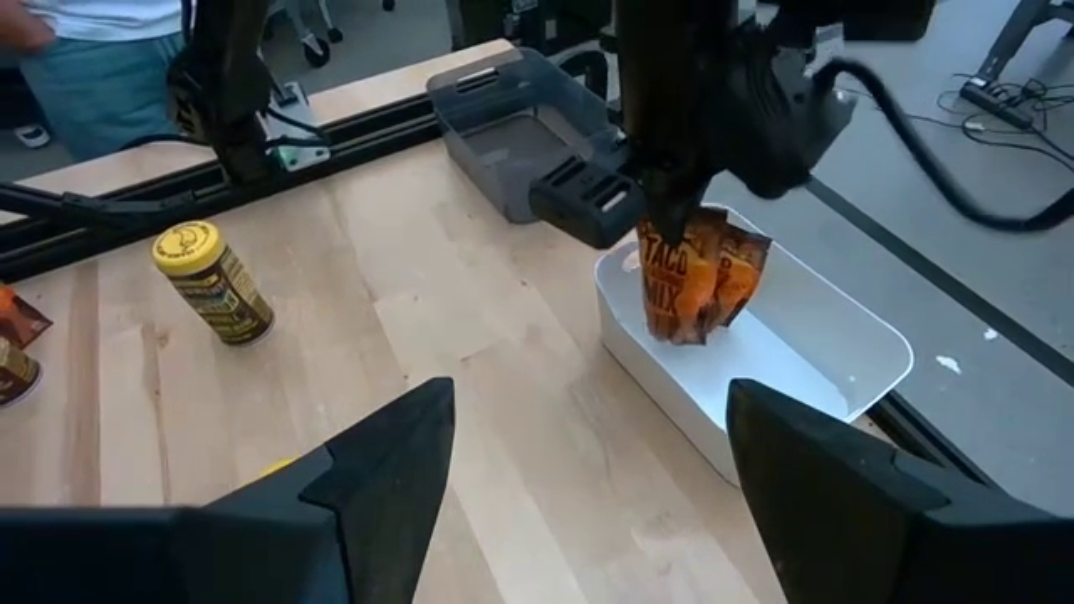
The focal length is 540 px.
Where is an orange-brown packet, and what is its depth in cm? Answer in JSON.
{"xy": [680, 267], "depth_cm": 37.1}
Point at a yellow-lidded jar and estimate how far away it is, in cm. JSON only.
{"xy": [195, 259], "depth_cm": 40.2}
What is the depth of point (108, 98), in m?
1.03
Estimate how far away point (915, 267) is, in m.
1.58
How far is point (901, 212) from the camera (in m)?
1.74
